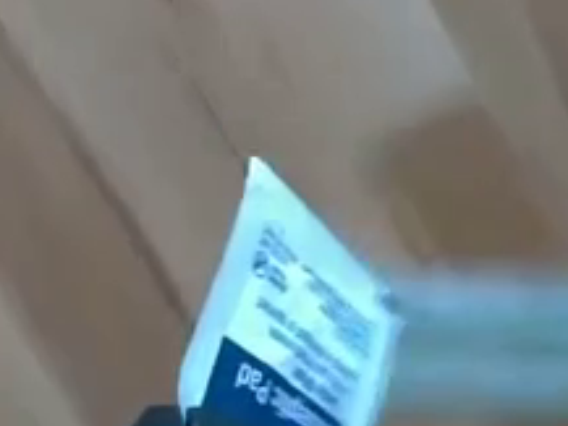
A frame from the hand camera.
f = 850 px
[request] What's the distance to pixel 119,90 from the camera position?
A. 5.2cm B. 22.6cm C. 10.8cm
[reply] B
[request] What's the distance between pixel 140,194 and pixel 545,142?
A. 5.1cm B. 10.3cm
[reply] B
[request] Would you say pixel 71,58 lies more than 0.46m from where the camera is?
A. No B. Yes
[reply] A
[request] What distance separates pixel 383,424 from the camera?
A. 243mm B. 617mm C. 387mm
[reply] A
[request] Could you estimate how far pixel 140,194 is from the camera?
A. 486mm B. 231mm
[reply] B
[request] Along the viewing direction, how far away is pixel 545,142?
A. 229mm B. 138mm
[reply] A
